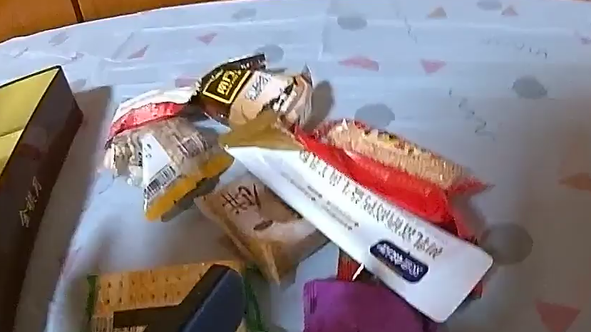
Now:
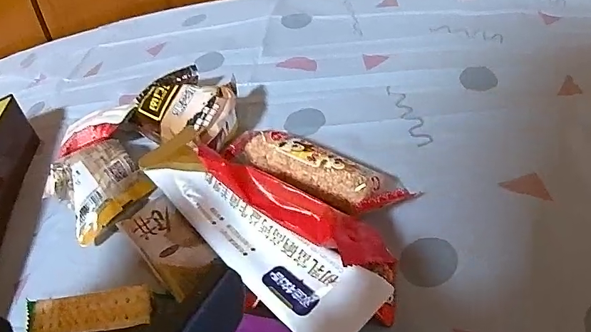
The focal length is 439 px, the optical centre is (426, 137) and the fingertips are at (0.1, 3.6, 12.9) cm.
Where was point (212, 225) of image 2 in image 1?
[311, 201]
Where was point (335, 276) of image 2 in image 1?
[440, 249]
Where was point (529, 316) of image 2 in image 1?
out of view
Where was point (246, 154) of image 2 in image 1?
[329, 139]
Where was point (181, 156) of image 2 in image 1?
[268, 136]
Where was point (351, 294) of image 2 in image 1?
[457, 265]
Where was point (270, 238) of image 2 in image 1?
[374, 214]
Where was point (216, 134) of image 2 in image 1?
[294, 120]
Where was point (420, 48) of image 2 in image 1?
[474, 57]
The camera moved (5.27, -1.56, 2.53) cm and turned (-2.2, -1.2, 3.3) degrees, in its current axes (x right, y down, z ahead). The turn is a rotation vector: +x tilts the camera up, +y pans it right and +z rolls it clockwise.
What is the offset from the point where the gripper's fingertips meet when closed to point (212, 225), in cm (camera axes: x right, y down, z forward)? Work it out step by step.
Match in image 1: (311, 201)
Lens distortion: too large to triangulate
Depth by eye: about 19.5 cm
Right of the camera: about -10.5 cm
Down from the camera: about 4.3 cm
Offset = (right, down, depth) - fingertips = (-10.5, 4.3, 19.5) - (0.1, 3.6, 12.9) = (-10.6, 0.7, 6.6) cm
Between the fingers? no
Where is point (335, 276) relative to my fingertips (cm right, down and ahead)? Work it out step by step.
Match in image 1: (440, 249)
Lens distortion: small
Without the rotation = (440, 249) rotated by (2.2, 1.2, -3.3) degrees = (455, 230)
Disparity in x = 455 - 335 = 120 px
Pixels from centre = 455 - 426 = 29 px
Depth = (focal length * move right - pixels from centre * move ahead) / disparity = (439 * 5.27 - 29 * 2.53) / 120 = (2313.53 - 73.37) / 120 = 2240.16 / 120 = 18.7 cm
Right of the camera: about -4.1 cm
Down from the camera: about 6.3 cm
Offset = (right, down, depth) - fingertips = (-4.1, 6.3, 18.7) - (0.1, 3.6, 12.9) = (-4.2, 2.7, 5.8) cm
Between the fingers? no
